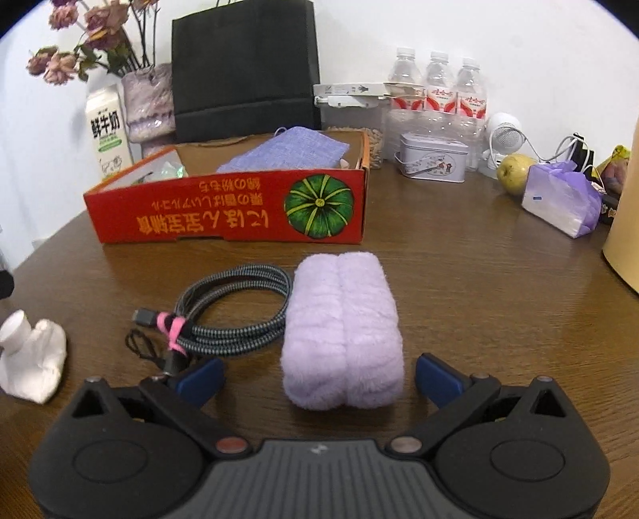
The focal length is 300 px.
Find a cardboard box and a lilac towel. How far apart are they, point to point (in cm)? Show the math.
Cardboard box: pixel (320, 206), depth ~ 24.2 cm
Lilac towel: pixel (342, 353), depth ~ 12.0 cm
Difference across the image ~ 9.6 cm
Depth difference = 24.2 - 12.0 = 12.2 cm
Total distance = sqrt(difference across the image**2 + depth difference**2) = sqrt(9.6**2 + 12.2**2) = 15.5 cm
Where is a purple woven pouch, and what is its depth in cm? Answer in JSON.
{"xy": [298, 148], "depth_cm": 30.4}
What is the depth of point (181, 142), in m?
0.452
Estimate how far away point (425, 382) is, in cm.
12.4
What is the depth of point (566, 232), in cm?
28.6
